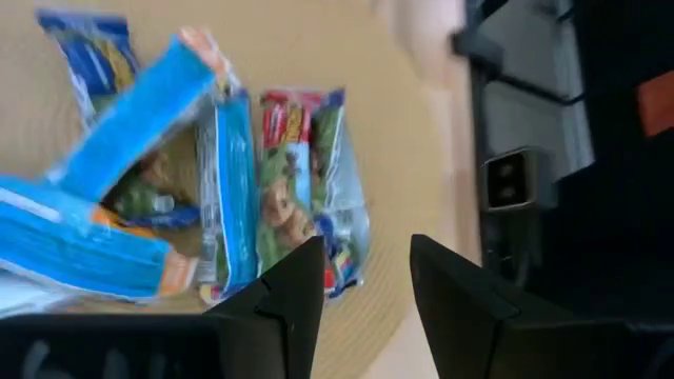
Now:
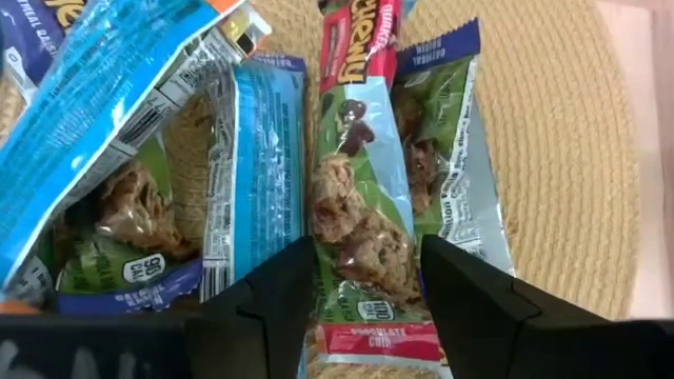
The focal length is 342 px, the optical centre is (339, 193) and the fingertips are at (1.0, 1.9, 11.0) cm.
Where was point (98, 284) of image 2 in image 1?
[140, 209]
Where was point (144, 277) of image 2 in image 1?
[162, 208]
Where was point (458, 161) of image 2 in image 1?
[335, 159]
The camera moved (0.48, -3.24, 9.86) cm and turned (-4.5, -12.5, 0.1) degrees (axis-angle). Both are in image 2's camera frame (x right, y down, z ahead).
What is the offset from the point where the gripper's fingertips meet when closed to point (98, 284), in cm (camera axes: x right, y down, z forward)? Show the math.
Match in image 1: (140, 209)
Lens distortion: small
Corrected for the turn = (140, 209) rotated by (4.5, 12.5, -0.1) degrees = (230, 182)
Parallax in x = 230 - 98 = 132 px
Pixels from centre = 230 - 339 = -109 px
Depth = (focal length * move right - pixels from centre * move ahead) / parallax = (342 * 0.48 - (-109) * 9.86) / 132 = (164.16 - (-1074.74)) / 132 = 1238.9 / 132 = 9.4 cm
Right of the camera = (x - centre x) * depth / focal length = (98 - 339) * 9.4 / 342 = -6.6 cm
Down from the camera = (y - centre y) * depth / focal length = (284 - 193) * 9.4 / 342 = 2.5 cm
Offset = (right, down, depth) - fingertips = (-6.6, 2.5, 9.4) - (1.0, 1.9, 11.0) = (-7.6, 0.6, -1.6) cm
Would closing now pinch that exact spot? no
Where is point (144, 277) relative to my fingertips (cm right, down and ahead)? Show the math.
Match in image 1: (162, 208)
Lens distortion: small
Corrected for the turn = (162, 208) rotated by (4.5, 12.5, -0.1) degrees = (248, 181)
Parallax in x = 248 - 144 = 104 px
Pixels from centre = 248 - 339 = -91 px
Depth = (focal length * move right - pixels from centre * move ahead) / parallax = (342 * 0.48 - (-91) * 9.86) / 104 = (164.16 - (-897.26)) / 104 = 1061.42 / 104 = 10.2 cm
Right of the camera = (x - centre x) * depth / focal length = (144 - 339) * 10.2 / 342 = -5.8 cm
Down from the camera = (y - centre y) * depth / focal length = (277 - 193) * 10.2 / 342 = 2.5 cm
Offset = (right, down, depth) - fingertips = (-5.8, 2.5, 10.2) - (1.0, 1.9, 11.0) = (-6.8, 0.6, -0.8) cm
Would closing now pinch that exact spot? no
